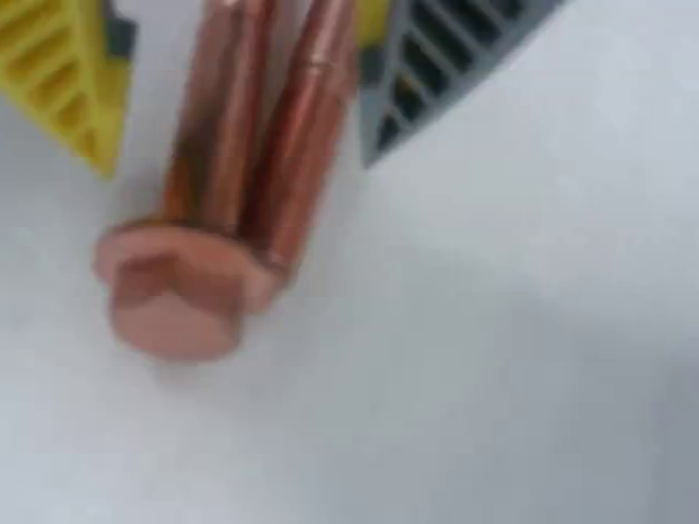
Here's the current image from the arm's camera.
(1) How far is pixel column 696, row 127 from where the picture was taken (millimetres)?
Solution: About 122 millimetres.
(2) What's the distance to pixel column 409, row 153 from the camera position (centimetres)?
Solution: About 14.2 centimetres.
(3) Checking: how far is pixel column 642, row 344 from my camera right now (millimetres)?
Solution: About 141 millimetres.
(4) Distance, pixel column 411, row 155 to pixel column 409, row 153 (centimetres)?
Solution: About 0.1 centimetres.
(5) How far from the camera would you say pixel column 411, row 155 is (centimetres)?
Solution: About 14.3 centimetres.
